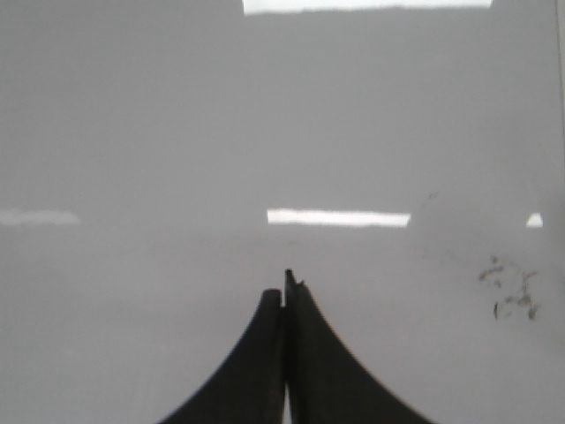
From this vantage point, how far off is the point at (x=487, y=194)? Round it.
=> 40cm or so.
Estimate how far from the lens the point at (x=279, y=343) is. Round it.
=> It's 9cm away.
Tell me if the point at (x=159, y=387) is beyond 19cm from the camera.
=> yes
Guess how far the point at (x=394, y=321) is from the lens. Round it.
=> 40cm from the camera.
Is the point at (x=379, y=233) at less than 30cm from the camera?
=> no
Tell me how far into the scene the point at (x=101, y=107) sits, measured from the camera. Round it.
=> Somewhere near 43cm.
